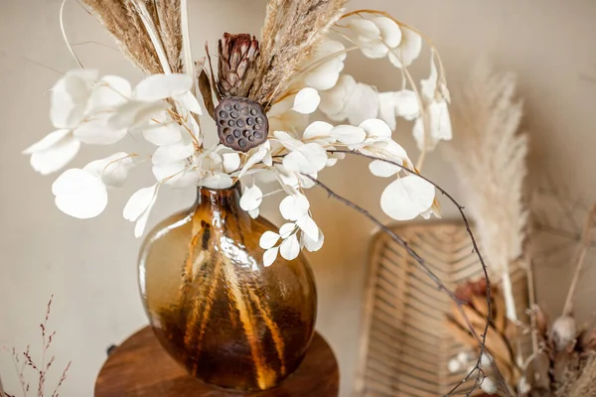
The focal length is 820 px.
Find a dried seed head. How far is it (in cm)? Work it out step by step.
Location: (236, 65)
Edge pixels: (232, 95), (241, 34)
Span in the image = √((241 − 232)² + (95 − 34)²) = 62 px
Real span ≈ 7.0 cm
Distance from the camera = focal length × real span ÷ span in the image = 820 × 7.0 ÷ 62 = 92.6 cm
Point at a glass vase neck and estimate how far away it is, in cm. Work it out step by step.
Location: (219, 198)
Edge pixels: (196, 199), (239, 198)
Span in the image = √((239 − 196)² + (199 − 198)²) = 43 px
Real span ≈ 5.3 cm
Distance from the camera = focal length × real span ÷ span in the image = 820 × 5.3 ÷ 43 = 101.1 cm
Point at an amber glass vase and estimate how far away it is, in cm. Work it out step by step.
Location: (226, 296)
Edge pixels: (175, 214), (280, 381)
Span in the image = √((280 − 175)² + (381 − 214)²) = 197 px
Real span ≈ 24.4 cm
Distance from the camera = focal length × real span ÷ span in the image = 820 × 24.4 ÷ 197 = 101.6 cm
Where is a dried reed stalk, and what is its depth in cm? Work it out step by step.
Location: (493, 168)
Edge pixels: (483, 61), (509, 317)
Span in the image = √((509 − 483)² + (317 − 61)²) = 257 px
Real span ≈ 40.5 cm
Distance from the camera = focal length × real span ÷ span in the image = 820 × 40.5 ÷ 257 = 129.2 cm
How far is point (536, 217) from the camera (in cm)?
150.0
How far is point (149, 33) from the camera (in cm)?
90.4
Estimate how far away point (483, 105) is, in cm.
126.9
